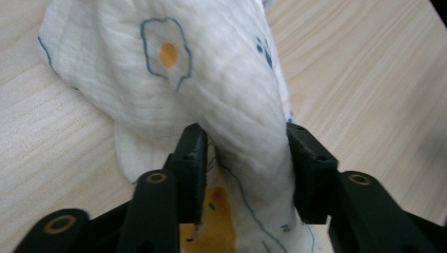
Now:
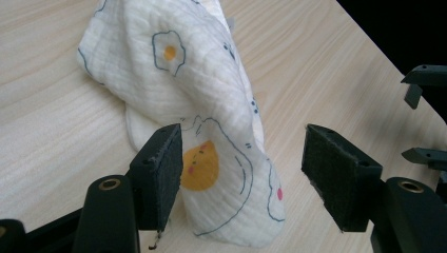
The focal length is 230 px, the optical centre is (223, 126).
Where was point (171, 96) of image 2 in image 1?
[171, 115]
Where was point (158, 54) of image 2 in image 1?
[151, 53]
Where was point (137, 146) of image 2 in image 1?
[128, 175]
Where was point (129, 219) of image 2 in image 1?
on the gripper
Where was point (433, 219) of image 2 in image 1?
on the gripper
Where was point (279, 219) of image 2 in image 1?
out of view
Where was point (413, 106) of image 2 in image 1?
out of view
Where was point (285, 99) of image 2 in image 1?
[324, 105]
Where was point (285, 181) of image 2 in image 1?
hidden
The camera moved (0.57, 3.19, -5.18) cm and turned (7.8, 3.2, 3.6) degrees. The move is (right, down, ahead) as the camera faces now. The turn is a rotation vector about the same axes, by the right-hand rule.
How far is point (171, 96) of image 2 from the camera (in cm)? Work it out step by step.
Match in image 1: (171, 115)
Lens distortion: small
Without the rotation = (171, 115) rotated by (-7.8, -3.2, -3.6) degrees = (157, 150)
Disparity in y = 150 - 96 = 54 px
Pixels from centre = 150 - 126 = 24 px
Depth = (focal length × move down - pixels from centre × move ahead) / disparity = (230 × 3.19 - 24 × (-5.18)) / 54 = (733.7 - (-124.32)) / 54 = 858.02 / 54 = 15.9 cm
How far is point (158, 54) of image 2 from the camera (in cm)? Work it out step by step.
Match in image 1: (151, 53)
Lens distortion: small
Without the rotation = (151, 53) rotated by (-7.8, -3.2, -3.6) degrees = (136, 90)
Disparity in y = 90 - 54 = 36 px
Pixels from centre = 90 - 126 = -36 px
Depth = (focal length × move down - pixels from centre × move ahead) / disparity = (230 × 3.19 - (-36) × (-5.18)) / 36 = (733.7 - 186.48) / 36 = 547.22 / 36 = 15.2 cm
